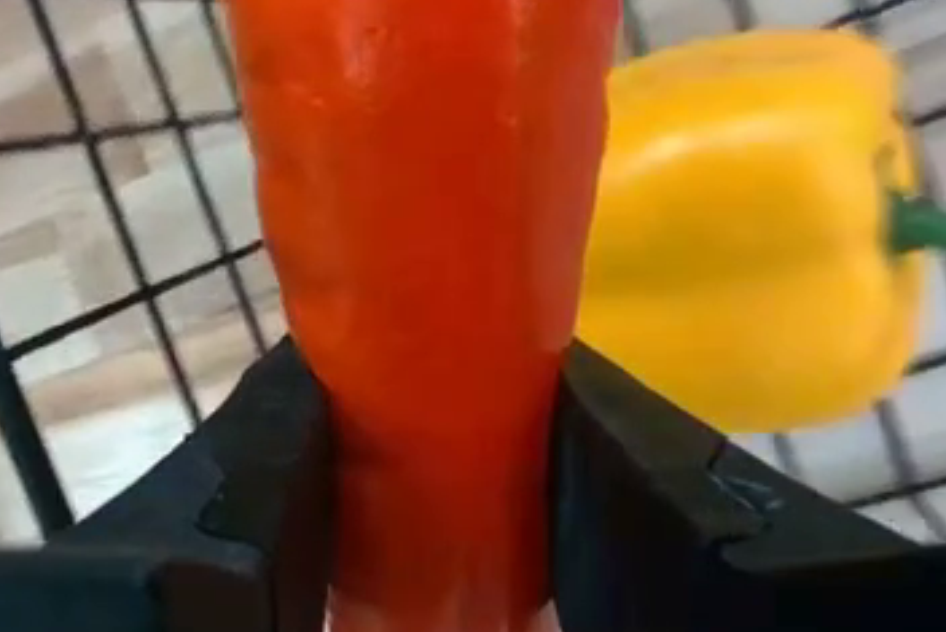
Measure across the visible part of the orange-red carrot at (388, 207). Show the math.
Real size ≈ 3.2 cm
Edges: (259, 207), (592, 207)
Size in pixels = 592 - 259 = 333 px
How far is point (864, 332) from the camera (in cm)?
15.4
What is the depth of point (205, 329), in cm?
24.6
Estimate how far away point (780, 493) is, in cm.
6.5
